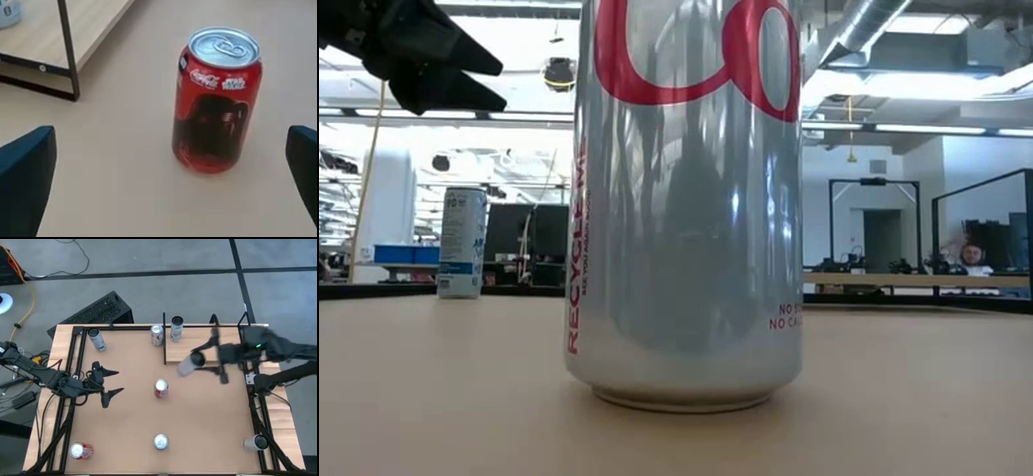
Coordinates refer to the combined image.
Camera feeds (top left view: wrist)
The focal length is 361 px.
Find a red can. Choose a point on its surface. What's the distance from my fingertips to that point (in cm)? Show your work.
Where the fingertips would meet: pixel (171, 143), depth: about 11.0 cm
Red can: pixel (216, 102), depth: about 27.6 cm
Ahead = object depth - fingertip depth = 27.6 - 11.0 = 16.6 cm
Right of the fingertips: about 5.0 cm
Down from the fingertips: about -0.3 cm
Distance = sqrt(ahead^2 + right^2 + down^2) = sqrt(16.6^2 + 5.0^2 + (-0.3)^2) = 17.3 cm
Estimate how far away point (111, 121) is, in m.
0.398
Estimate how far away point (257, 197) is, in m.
0.324
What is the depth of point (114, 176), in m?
0.342
